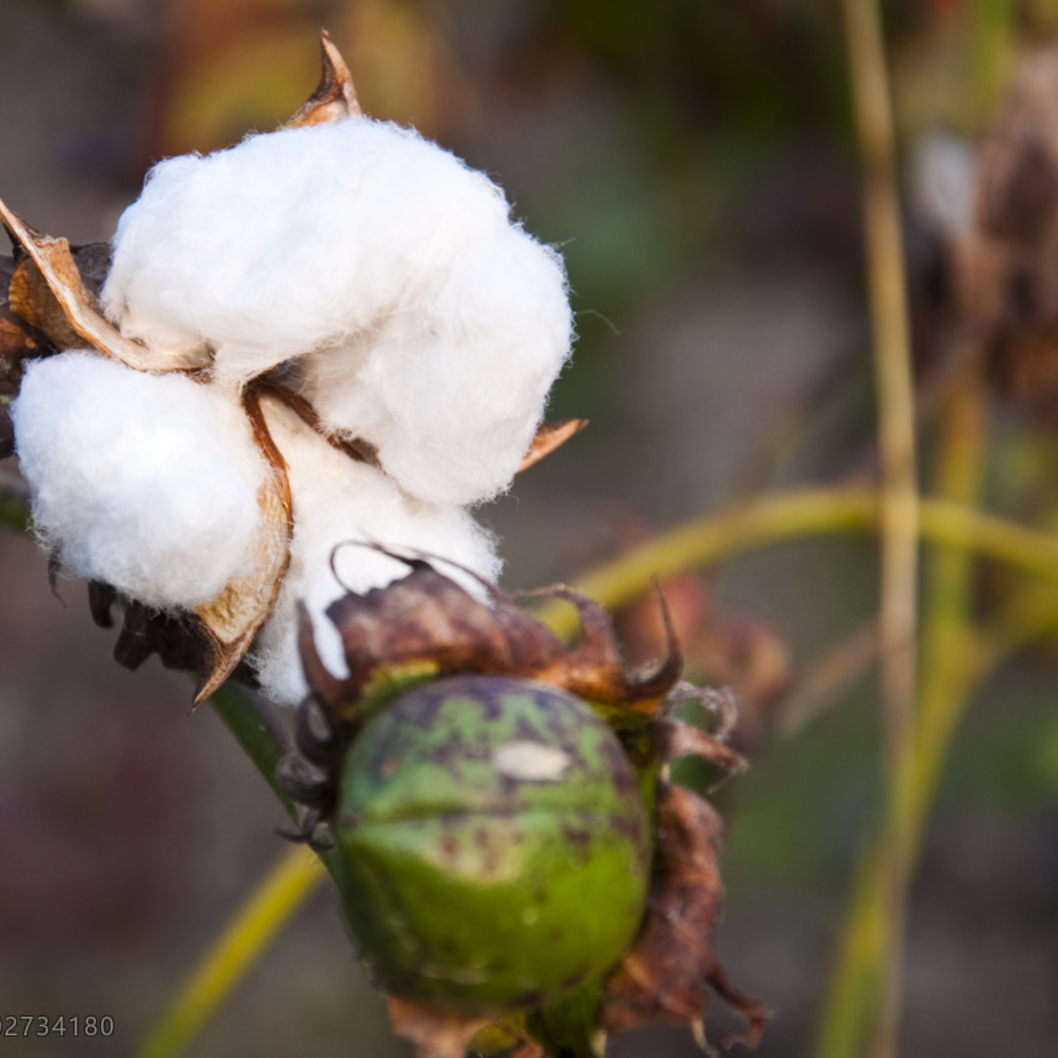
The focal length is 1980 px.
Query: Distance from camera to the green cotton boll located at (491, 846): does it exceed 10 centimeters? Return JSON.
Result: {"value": true}
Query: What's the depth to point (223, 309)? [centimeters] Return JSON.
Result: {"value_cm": 23.6}
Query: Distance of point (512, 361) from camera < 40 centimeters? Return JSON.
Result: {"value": true}
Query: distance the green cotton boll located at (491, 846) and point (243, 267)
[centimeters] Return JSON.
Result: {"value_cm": 7.5}
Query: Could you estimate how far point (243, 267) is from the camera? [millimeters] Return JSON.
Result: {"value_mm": 236}
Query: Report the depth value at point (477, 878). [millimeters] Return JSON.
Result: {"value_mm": 210}
